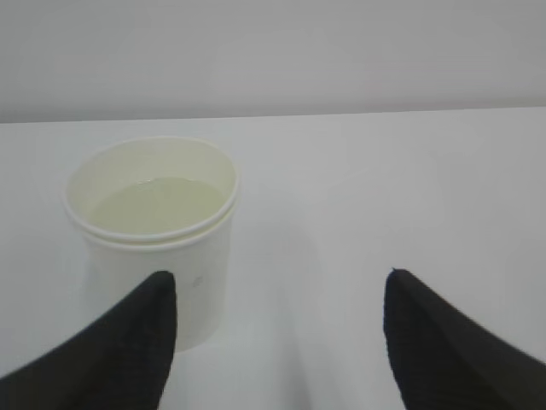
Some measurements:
<question>Which sits in front relative to the camera, the cup located at [154, 248] or the surface at [199, 81]?</question>
<answer>cup located at [154, 248]</answer>
<question>Which sits in front relative to the camera, the surface at [23, 260] or the surface at [363, 143]?</question>
<answer>surface at [23, 260]</answer>
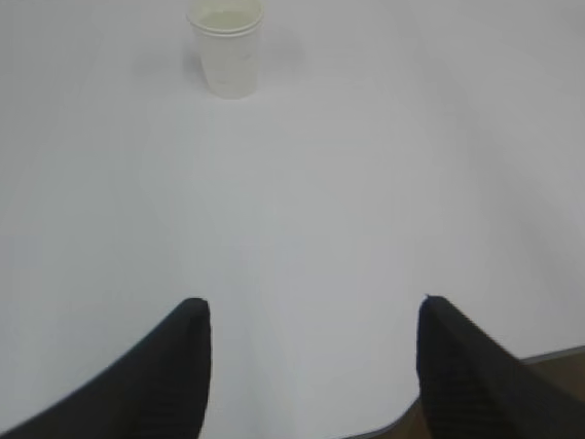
<question>Which sits in front relative to the camera, the white worktop located at [317, 208] or the surface at [447, 45]?</question>
<answer>white worktop located at [317, 208]</answer>
